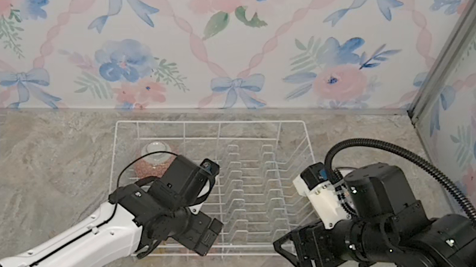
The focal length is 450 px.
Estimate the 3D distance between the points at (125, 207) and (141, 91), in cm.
67.4
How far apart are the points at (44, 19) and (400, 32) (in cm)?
84.5
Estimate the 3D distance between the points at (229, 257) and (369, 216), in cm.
44.1
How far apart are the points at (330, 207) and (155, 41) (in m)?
0.64
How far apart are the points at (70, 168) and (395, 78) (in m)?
0.88
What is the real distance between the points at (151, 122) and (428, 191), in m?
0.71
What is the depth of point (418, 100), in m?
1.22
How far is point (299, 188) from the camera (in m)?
0.67
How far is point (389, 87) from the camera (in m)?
1.21
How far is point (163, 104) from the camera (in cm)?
125.1
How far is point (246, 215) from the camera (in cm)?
102.2
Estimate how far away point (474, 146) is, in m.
1.04
